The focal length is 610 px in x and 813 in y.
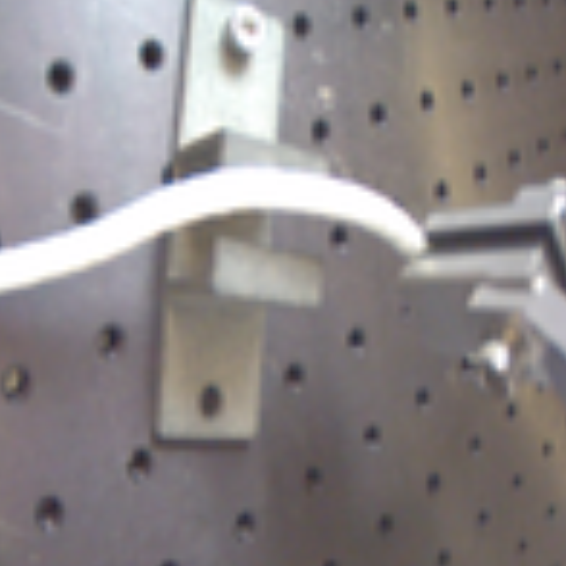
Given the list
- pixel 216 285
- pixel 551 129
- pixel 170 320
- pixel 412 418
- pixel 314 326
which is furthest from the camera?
pixel 551 129

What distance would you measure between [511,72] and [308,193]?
0.159m

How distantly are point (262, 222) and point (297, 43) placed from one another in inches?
1.86

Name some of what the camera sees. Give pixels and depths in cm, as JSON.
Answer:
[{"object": "leaning fixture", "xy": [216, 343], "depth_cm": 15.7}]

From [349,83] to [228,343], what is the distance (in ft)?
0.245

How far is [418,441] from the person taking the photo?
206 mm

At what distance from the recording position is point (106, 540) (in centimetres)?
14.3

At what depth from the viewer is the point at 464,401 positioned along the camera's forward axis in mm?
221

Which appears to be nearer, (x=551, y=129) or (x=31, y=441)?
(x=31, y=441)

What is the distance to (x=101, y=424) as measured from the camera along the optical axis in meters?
0.142

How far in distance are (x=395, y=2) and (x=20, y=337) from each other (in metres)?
0.146

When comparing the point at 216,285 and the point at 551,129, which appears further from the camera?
the point at 551,129

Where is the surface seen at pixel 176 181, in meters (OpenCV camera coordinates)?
(-0.027, -0.019, 0.152)

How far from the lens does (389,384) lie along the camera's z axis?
0.649ft

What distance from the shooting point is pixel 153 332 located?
0.150m

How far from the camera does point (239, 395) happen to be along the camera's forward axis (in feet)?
0.527

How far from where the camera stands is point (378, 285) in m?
0.195

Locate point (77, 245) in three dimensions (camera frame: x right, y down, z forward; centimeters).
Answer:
(-4.1, -0.6, 11.8)
